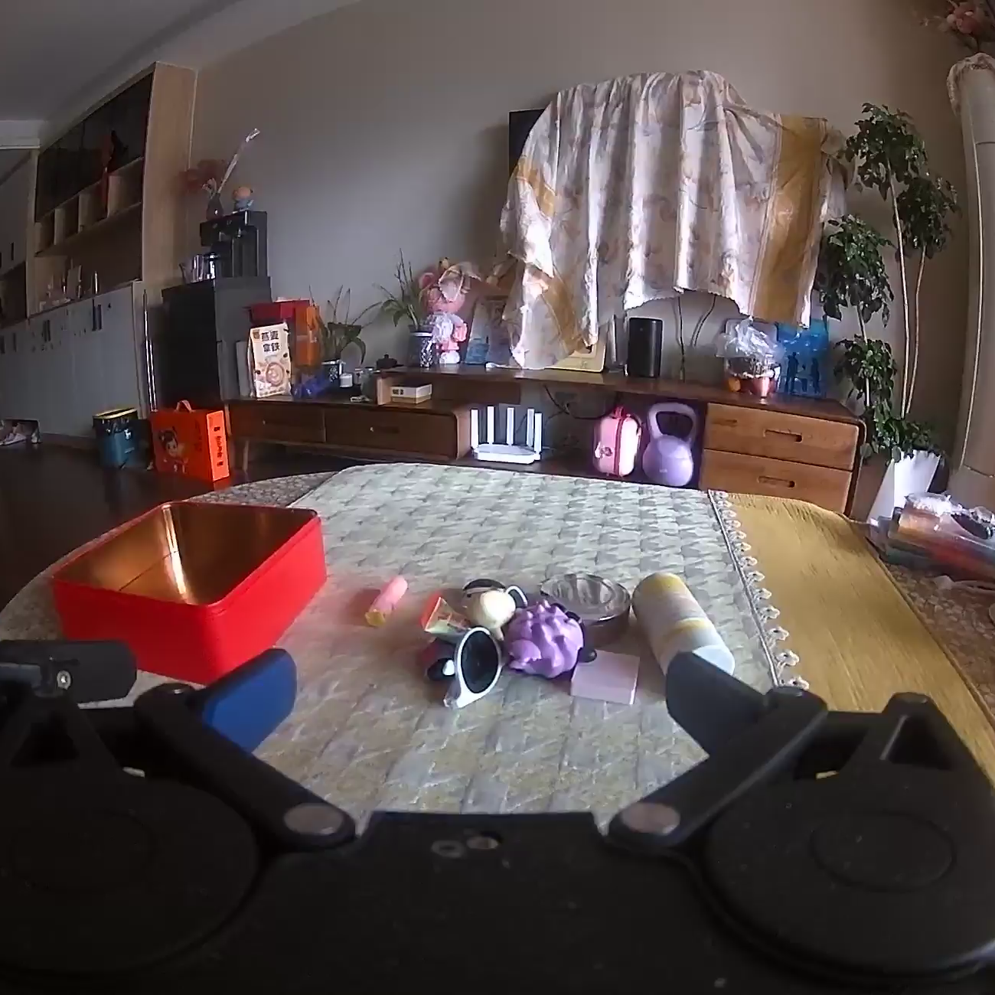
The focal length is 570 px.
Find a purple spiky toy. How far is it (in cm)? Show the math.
Location: (544, 641)
Edge pixels: (505, 627), (580, 652)
Size in pixels = √((580 − 505)² + (652 − 627)²) = 79 px
True size ≈ 5.1 cm
Depth = focal length × true size ÷ size in pixels = 570 × 5.1 ÷ 79 = 36.8 cm
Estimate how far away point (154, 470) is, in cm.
252.9
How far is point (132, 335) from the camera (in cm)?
249.9
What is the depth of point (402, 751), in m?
0.302
